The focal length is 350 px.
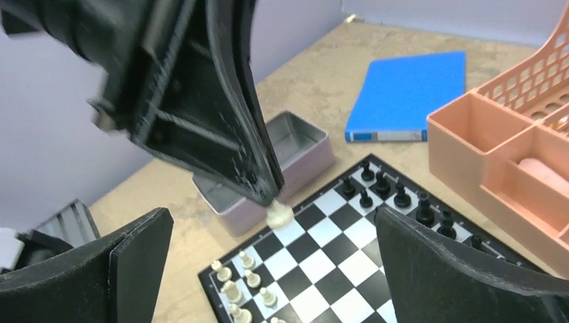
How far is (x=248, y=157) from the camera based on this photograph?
0.630 ft

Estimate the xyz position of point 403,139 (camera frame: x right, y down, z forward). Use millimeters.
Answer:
(168, -31, 499)

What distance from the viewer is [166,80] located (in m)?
0.174

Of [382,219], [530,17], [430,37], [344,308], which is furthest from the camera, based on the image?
[430,37]

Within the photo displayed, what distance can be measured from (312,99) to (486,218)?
36.5 centimetres

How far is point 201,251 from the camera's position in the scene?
0.475 meters

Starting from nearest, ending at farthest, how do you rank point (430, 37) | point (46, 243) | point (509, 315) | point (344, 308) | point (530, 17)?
point (509, 315), point (344, 308), point (46, 243), point (530, 17), point (430, 37)

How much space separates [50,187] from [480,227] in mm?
684

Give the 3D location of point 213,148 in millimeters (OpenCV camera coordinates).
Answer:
(-40, -7, 195)

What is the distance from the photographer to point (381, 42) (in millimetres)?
721

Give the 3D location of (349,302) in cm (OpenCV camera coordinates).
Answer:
(6.5, 14.1, 34.4)

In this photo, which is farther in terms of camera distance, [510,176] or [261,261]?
[261,261]

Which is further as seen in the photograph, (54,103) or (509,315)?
(54,103)

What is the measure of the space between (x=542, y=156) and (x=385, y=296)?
20.8 cm

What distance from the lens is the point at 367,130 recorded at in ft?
1.687

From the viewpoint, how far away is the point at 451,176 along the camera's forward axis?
40.7 centimetres

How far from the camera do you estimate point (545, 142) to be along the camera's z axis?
1.112 feet

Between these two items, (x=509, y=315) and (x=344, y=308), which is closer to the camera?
(x=509, y=315)

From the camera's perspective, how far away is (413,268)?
0.109 meters

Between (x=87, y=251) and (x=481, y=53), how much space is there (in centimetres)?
66.0

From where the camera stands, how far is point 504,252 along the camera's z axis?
0.332m

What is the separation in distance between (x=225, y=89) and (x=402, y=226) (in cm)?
10.8

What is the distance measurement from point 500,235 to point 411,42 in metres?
0.445
